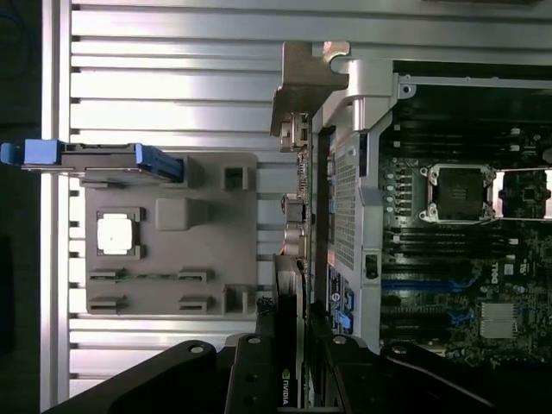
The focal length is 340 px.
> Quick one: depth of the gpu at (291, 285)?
14.1 centimetres
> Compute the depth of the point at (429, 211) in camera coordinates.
42.5 centimetres
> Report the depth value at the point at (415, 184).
42.6 centimetres
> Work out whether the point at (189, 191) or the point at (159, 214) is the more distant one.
the point at (189, 191)
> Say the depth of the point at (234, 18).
44.0 centimetres
